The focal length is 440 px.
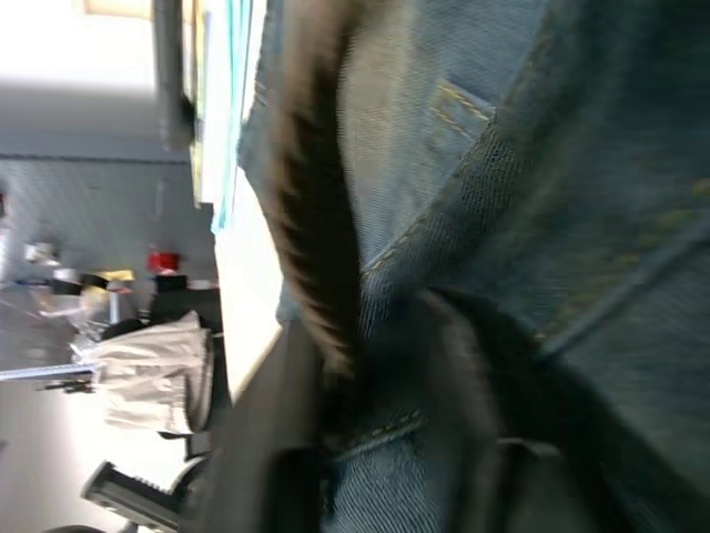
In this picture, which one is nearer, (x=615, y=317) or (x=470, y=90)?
(x=615, y=317)

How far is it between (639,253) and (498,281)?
27 mm

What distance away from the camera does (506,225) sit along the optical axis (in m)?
0.090

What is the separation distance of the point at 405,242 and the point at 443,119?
1.42 inches

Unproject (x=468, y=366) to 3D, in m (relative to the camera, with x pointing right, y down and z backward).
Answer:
(0.019, 0.017, -0.067)

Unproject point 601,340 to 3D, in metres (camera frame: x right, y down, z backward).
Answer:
(0.044, 0.014, -0.073)

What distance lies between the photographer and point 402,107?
13.6 cm

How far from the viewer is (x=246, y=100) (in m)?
0.429

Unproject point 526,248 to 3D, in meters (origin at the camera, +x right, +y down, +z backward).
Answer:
(0.036, -0.002, -0.088)

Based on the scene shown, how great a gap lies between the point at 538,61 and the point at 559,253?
39mm

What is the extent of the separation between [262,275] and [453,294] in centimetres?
35.9

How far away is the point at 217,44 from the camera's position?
1.362ft

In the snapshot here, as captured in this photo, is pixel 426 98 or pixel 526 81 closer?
pixel 526 81

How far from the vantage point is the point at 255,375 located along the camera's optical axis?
69 millimetres

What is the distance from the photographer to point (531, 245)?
0.087m

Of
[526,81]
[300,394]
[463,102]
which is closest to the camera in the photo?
[300,394]

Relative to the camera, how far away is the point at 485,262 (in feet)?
0.309

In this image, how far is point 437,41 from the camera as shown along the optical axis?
119mm

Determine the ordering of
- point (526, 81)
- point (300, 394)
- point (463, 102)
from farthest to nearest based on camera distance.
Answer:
point (463, 102) > point (526, 81) > point (300, 394)

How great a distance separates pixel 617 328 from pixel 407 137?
0.082 m

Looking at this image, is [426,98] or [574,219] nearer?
[574,219]

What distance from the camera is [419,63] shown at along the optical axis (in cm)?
12.7

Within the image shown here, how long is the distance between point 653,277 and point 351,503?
0.072 meters
